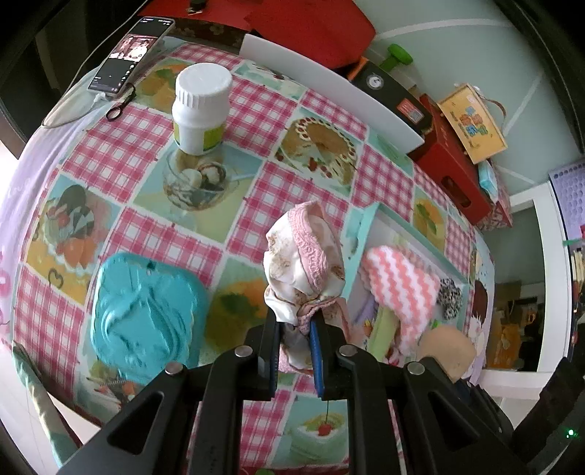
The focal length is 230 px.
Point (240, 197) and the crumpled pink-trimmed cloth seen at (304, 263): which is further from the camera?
point (240, 197)

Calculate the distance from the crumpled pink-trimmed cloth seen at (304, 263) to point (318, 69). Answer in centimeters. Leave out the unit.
39

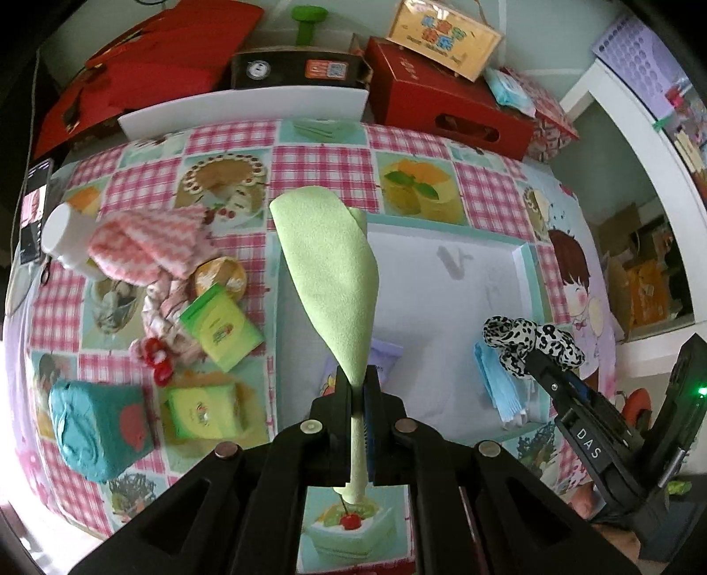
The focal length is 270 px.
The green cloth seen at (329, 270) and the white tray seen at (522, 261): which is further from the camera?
white tray

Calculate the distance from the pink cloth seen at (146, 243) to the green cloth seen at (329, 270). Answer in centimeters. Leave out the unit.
21

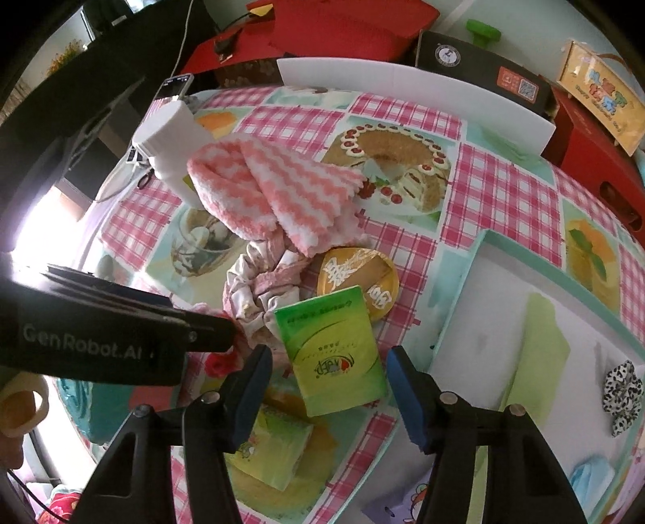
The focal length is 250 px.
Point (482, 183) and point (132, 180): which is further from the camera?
point (132, 180)

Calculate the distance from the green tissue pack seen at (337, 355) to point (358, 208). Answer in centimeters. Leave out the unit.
11

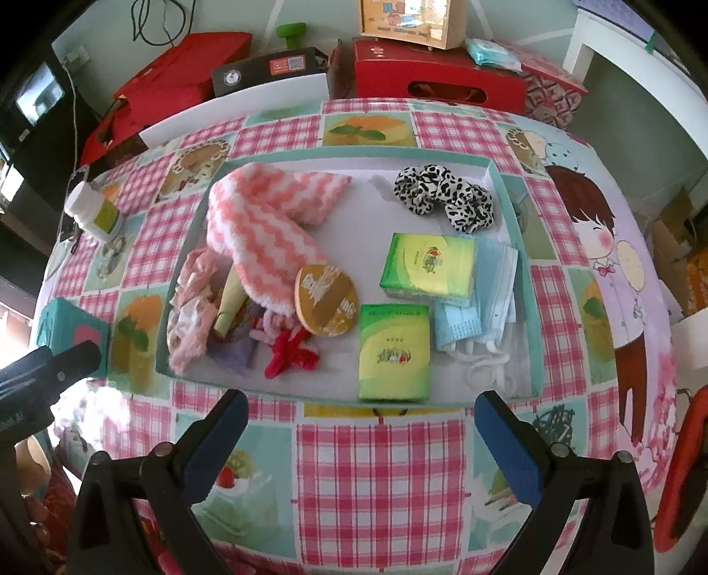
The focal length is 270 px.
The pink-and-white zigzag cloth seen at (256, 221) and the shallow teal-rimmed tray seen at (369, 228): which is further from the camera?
shallow teal-rimmed tray

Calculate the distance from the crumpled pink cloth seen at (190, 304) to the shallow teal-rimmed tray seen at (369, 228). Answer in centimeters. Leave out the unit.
16

